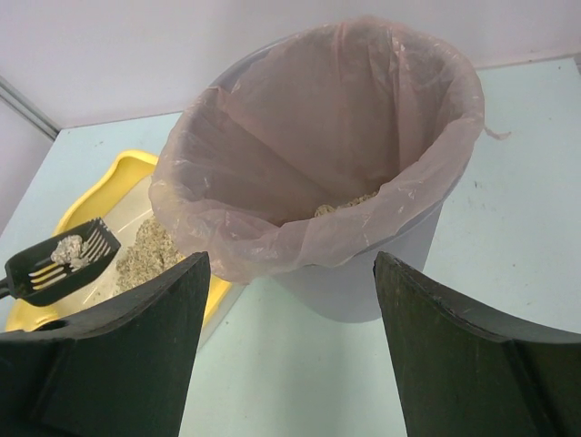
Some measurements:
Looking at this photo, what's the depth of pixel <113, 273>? about 61.0 centimetres
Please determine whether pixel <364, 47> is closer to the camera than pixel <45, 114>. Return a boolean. true
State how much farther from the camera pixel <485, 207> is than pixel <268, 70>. about 13.7 centimetres
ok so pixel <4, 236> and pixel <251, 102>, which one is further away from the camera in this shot pixel <4, 236>
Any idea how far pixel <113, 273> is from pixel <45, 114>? about 54.9 centimetres
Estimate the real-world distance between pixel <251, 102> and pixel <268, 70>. about 3.5 centimetres
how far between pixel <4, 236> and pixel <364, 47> about 83.9 centimetres
